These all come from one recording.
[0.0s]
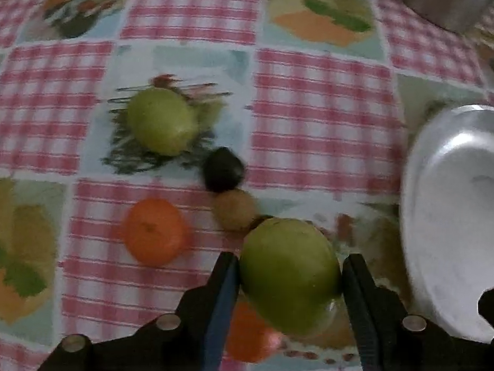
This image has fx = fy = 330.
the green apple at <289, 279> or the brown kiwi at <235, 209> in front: The green apple
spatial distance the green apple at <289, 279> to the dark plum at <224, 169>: 106mm
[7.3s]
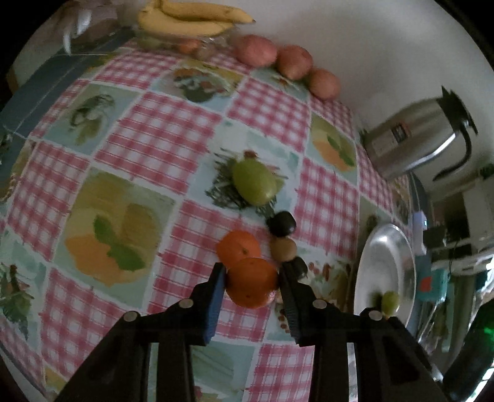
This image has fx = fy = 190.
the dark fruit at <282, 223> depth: 192mm
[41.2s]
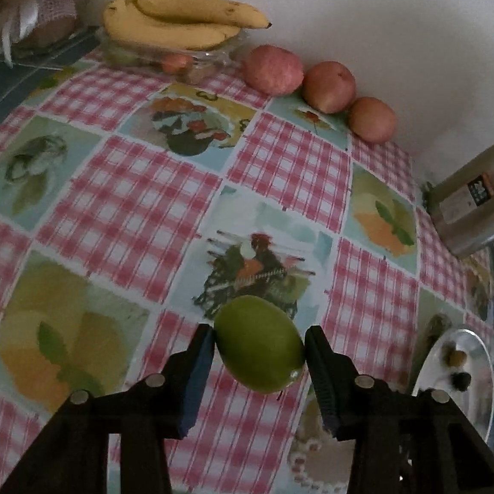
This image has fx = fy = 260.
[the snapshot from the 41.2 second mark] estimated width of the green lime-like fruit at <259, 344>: 36mm
